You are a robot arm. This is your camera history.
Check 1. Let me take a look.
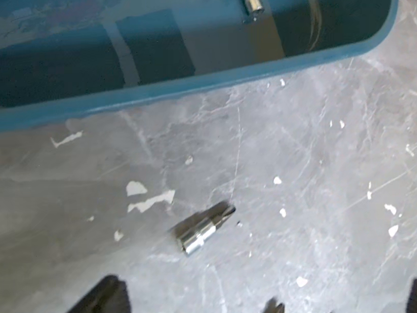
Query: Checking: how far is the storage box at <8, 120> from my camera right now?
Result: About 11.4 cm.
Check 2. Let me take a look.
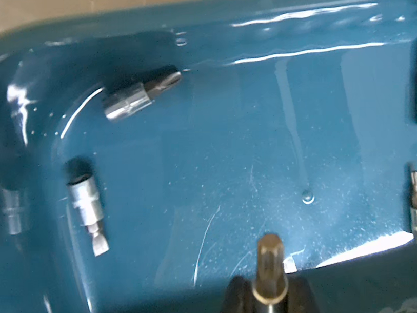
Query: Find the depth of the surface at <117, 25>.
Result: About 8.9 cm.
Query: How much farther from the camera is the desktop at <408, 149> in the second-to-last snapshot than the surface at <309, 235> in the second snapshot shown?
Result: 7.6 cm.
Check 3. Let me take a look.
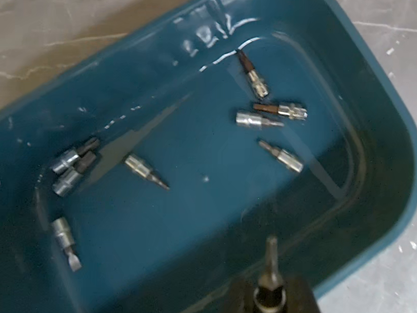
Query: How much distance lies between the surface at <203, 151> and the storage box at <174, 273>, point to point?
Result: About 7.9 cm.
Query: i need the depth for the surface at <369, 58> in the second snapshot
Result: About 15.0 cm.
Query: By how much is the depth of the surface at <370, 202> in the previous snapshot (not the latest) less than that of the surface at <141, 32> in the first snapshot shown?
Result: 2.6 cm.
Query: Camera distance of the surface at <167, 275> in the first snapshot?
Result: About 19.0 cm.
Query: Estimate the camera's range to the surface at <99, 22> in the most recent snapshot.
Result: About 27.9 cm.
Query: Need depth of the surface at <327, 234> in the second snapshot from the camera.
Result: About 17.4 cm.
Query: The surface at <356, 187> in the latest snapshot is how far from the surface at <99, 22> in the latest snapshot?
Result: About 23.0 cm.
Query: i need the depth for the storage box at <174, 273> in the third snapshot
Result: About 25.4 cm.
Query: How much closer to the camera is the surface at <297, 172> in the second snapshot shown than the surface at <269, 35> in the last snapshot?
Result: 8.3 cm.
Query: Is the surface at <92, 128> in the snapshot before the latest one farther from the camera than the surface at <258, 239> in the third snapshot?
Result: No.
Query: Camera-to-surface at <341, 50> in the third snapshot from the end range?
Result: About 15.4 cm.
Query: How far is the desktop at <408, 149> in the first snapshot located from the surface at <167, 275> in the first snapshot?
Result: About 19.5 cm.
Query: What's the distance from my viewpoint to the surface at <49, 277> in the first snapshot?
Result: About 17.5 cm.
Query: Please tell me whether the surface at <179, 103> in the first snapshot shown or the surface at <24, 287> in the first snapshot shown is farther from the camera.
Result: The surface at <179, 103> in the first snapshot shown.
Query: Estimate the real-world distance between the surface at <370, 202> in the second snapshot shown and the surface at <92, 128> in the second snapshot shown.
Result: About 13.6 cm.
